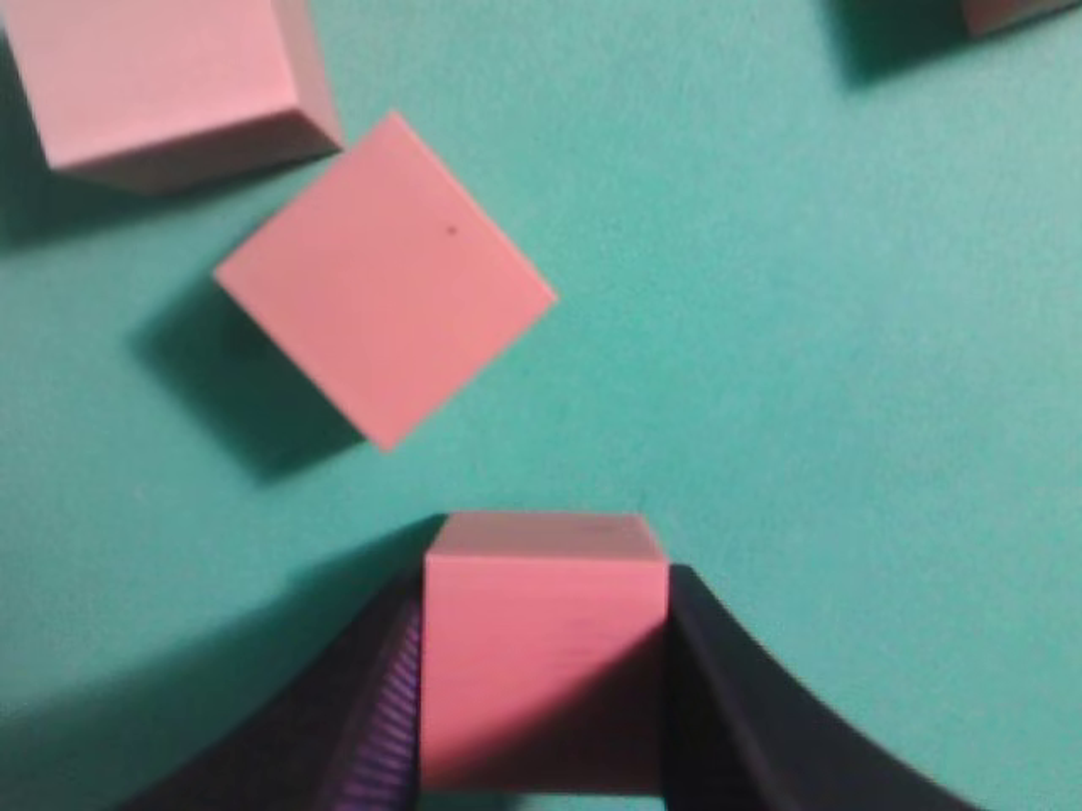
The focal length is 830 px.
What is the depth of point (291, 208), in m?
0.100
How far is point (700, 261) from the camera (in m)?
0.133
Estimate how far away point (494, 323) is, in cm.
10.2
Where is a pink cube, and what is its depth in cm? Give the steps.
Pixel: (546, 607)
Endpoints: (423, 650), (662, 655)
Apparent size = sqrt((662 - 423)^2 + (655 - 650)^2) = 239 px
True size: about 3.0 cm
Depth = focal length * true size / apparent size = 830 * 3.0 / 239 = 10.4 cm
